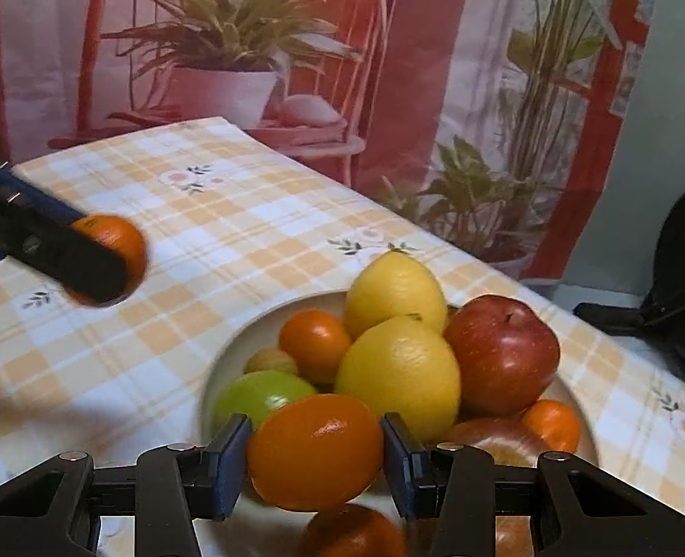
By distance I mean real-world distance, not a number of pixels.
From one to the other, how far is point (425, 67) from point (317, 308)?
0.536 m

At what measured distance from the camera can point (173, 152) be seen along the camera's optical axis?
494mm

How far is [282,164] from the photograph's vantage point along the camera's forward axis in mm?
514

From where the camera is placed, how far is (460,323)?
24.1 centimetres

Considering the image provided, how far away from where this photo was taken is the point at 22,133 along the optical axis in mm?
569

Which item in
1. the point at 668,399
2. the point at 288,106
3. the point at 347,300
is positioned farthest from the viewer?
the point at 288,106

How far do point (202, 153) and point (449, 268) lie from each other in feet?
0.949

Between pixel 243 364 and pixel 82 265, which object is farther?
pixel 243 364

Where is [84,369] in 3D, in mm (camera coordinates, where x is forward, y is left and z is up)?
(238, 140, -48)

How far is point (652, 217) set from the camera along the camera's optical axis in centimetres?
123.2

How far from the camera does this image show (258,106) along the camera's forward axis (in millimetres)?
649

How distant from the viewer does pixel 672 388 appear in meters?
0.307

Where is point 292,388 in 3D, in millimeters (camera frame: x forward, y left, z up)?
(194, 20, -44)

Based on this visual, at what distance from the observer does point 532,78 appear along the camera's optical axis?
2.353 ft

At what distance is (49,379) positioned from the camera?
22.6 centimetres

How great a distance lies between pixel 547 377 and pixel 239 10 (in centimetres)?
57.5

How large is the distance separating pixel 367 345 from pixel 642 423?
0.675ft

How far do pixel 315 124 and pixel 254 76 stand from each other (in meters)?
0.117

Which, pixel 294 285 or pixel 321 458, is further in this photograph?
pixel 294 285

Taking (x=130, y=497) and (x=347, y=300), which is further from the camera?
(x=347, y=300)

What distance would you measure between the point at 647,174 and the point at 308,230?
118.7 centimetres

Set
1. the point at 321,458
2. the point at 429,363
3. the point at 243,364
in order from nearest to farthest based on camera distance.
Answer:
the point at 321,458
the point at 429,363
the point at 243,364

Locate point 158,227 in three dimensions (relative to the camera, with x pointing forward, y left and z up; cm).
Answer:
(36.6, 14.3, 4.1)
